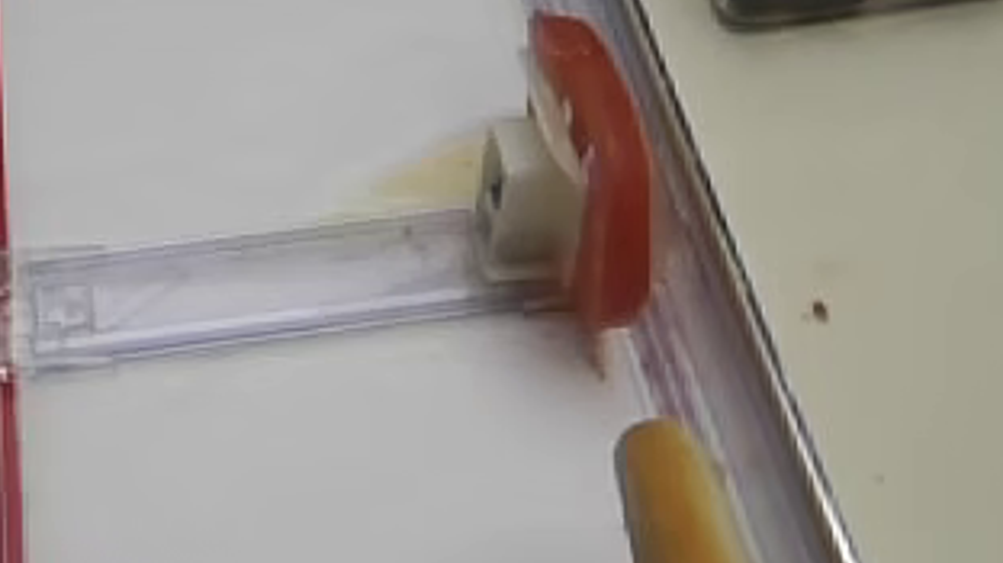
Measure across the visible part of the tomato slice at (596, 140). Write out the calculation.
Real size ≈ 7.5 cm
Opposite edges: (579, 21), (624, 323)
Apparent size = √((624 - 579)² + (323 - 21)²) = 305 px
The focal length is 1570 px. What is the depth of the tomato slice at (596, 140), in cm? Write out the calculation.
Depth = focal length · real size / apparent size = 1570 · 7.5 / 305 = 38.6 cm
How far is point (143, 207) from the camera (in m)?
0.429
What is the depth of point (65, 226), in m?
0.426
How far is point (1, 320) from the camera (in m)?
0.409
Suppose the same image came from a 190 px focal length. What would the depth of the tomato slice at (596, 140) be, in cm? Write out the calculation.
Depth = focal length · real size / apparent size = 190 · 7.5 / 305 = 4.7 cm
